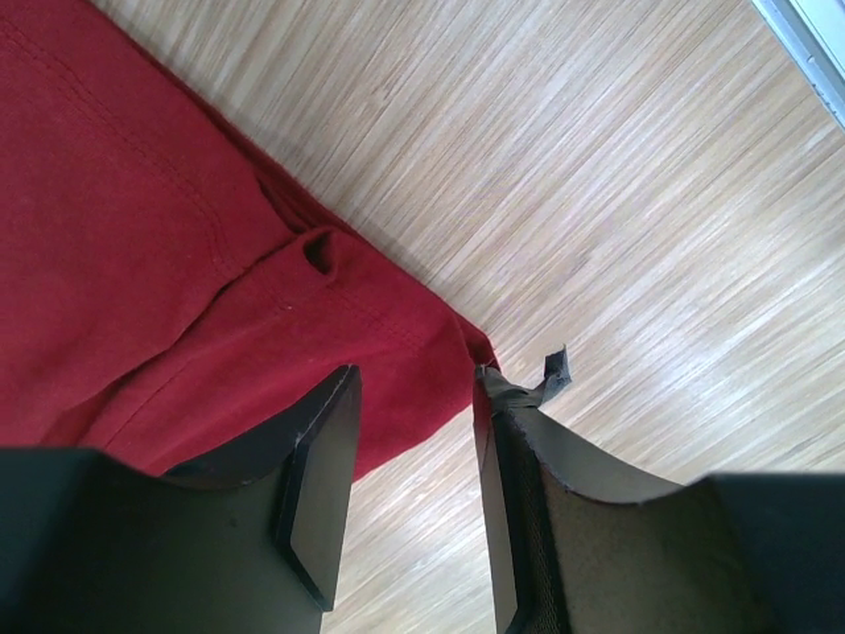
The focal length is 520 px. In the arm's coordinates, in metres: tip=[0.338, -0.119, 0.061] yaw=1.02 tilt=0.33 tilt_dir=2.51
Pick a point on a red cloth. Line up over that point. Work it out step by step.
Red cloth: pixel (182, 291)
Where the gripper would land: (413, 304)
Gap right in the image ≈ -0.078 m
Gap up in the image ≈ 0.008 m
Image right, in the arm's axes = (cos(yaw), sin(yaw)) = (cos(1.02), sin(1.02)) = (0.523, 0.852)
Image up, in the arm's axes = (-sin(yaw), cos(yaw)) = (-0.852, 0.523)
Move = gap right × image right + gap up × image up = -0.078 × (0.523, 0.852) + 0.008 × (-0.852, 0.523) = (-0.048, -0.062) m
Target = tip + move = (0.338, -0.119) + (-0.048, -0.062) = (0.290, -0.181) m
Distance to move = √((-0.048)² + (-0.062)²) = 0.078 m
Lined up already (within 0.02 m)? 0.078 ≥ 0.02, so no
